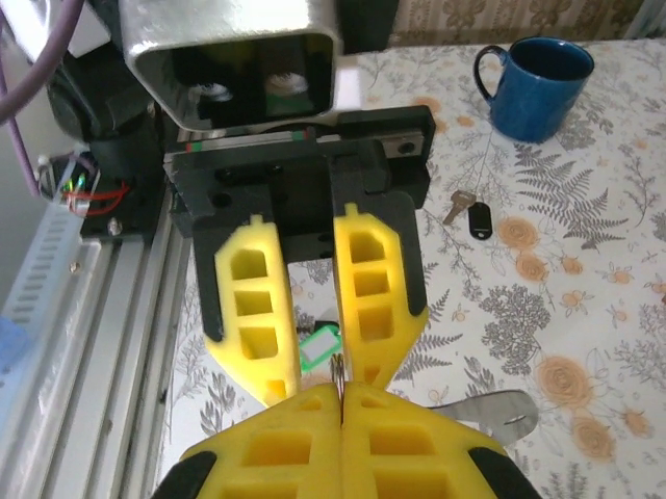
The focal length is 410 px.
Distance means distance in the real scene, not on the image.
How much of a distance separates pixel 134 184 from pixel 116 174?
0.064 feet

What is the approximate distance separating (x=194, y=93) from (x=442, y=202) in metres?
0.358

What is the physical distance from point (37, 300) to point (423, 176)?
0.366 meters

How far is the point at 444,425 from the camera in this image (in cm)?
7.0

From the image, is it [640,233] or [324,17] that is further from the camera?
[640,233]

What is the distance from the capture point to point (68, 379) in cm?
31.6

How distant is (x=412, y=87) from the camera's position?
21.43 inches

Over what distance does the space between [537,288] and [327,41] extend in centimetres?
34.5

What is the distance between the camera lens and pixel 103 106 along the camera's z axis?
0.336 m

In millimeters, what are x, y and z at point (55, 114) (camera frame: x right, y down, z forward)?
(-242, -116, 347)

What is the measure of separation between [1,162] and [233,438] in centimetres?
54.5

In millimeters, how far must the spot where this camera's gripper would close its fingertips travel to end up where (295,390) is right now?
29

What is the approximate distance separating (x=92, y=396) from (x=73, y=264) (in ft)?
0.433

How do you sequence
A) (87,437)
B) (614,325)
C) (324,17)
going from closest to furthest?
1. (324,17)
2. (87,437)
3. (614,325)

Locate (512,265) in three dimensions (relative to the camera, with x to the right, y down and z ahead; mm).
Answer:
(166, 15, 380)

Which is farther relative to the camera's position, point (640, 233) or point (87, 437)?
point (640, 233)

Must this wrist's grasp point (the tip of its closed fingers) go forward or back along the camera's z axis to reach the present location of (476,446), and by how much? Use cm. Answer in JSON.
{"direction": "back", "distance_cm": 3.0}

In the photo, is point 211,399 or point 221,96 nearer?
point 221,96

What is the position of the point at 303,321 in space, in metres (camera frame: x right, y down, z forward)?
(-0.028, 0.062, 0.346)

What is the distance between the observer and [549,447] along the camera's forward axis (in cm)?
28.9

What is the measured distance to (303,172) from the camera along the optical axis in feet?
0.451

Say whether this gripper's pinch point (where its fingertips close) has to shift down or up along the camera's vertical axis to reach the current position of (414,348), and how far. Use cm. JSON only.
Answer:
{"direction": "down", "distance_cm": 4.6}

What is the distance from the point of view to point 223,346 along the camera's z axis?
0.119 m

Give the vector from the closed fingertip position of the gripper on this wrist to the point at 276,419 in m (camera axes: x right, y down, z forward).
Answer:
(-0.012, -0.004, -0.019)

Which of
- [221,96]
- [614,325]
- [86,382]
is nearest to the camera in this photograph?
[221,96]

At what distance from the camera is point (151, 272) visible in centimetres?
37.5

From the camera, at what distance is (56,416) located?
0.985 feet
